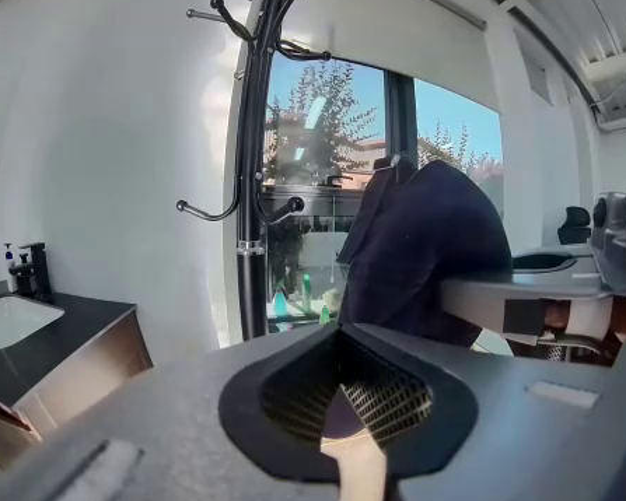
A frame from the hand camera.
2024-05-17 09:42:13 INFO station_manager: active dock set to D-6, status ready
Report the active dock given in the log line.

D-6

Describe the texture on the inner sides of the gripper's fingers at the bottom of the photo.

A grid-like mesh texture

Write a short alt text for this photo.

A wide-angle view of a bright room with a black coat stand and a dark garment hanging in front of a window.

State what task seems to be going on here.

The gripper seems to be handling or approaching a dark garment by the coat stand, perhaps to hang it up or take it down.

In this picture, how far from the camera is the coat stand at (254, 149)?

Around 31.6 cm

